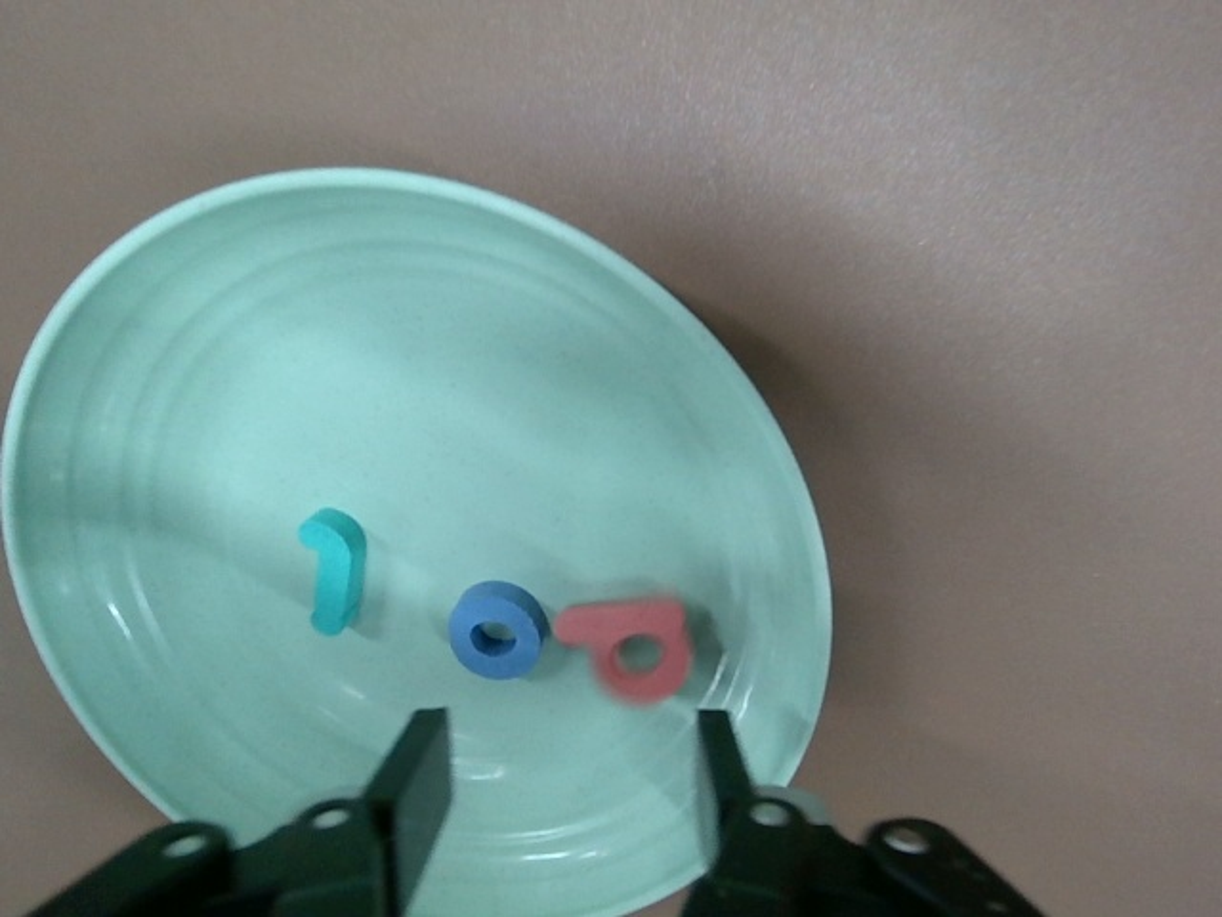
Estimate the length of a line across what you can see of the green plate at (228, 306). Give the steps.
Actual size ≈ 19.1 cm
Edge pixels: (19, 378), (820, 704)
Size in the image = √((820 - 19)² + (704 - 378)²) = 865 px
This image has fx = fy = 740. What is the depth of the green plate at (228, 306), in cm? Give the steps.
Depth = focal length × actual size / size in the image = 740 × 19.1 / 865 = 16.3 cm
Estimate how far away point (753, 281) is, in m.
0.16
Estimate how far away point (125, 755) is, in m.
0.20
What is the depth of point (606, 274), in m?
0.14
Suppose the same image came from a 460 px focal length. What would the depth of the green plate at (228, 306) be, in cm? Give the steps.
Depth = focal length × actual size / size in the image = 460 × 19.1 / 865 = 10.2 cm
